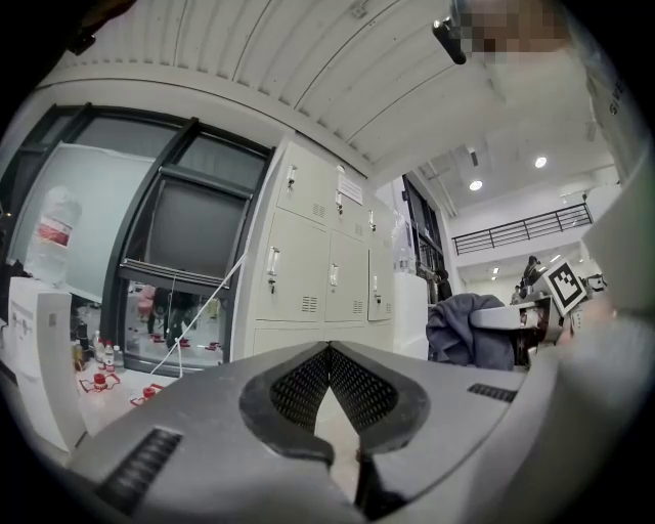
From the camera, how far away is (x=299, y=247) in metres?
0.656

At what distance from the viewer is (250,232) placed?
1094 millimetres

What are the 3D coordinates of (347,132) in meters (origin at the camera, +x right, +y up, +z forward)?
(0.234, 1.550, 1.531)

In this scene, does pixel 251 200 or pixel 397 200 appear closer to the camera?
pixel 251 200

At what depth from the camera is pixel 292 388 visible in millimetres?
63

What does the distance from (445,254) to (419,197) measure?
7.537 feet

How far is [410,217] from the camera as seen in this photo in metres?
3.453

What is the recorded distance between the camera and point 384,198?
7.264 ft

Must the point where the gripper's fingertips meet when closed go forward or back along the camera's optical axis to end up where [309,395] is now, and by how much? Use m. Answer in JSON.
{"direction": "back", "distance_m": 0.036}

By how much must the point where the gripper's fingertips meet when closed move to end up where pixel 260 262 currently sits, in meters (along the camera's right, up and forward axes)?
(-0.258, 0.049, 0.436)

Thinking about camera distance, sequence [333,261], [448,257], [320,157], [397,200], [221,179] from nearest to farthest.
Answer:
[333,261]
[221,179]
[320,157]
[397,200]
[448,257]

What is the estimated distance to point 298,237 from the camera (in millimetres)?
662

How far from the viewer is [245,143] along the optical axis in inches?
52.07

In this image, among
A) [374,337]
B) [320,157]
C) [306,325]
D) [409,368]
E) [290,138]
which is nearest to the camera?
[409,368]

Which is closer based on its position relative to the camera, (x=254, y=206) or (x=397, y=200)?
(x=254, y=206)

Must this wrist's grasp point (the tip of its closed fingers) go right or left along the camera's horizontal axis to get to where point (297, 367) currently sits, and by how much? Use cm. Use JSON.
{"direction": "left", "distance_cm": 2.4}

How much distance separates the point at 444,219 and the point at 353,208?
6.248 meters

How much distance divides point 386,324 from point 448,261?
550.3cm

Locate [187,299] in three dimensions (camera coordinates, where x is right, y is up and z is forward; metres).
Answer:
(-1.096, -0.298, 0.947)

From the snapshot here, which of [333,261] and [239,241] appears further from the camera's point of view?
[239,241]

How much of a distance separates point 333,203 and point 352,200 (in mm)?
184

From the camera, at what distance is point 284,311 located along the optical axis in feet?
1.852

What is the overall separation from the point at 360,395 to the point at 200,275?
133.4 centimetres

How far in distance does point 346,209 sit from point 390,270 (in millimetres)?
537

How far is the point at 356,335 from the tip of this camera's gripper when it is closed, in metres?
0.747

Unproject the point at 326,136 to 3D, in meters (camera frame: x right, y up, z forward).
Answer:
(-0.011, 1.459, 1.515)

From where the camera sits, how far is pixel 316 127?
56.28 inches
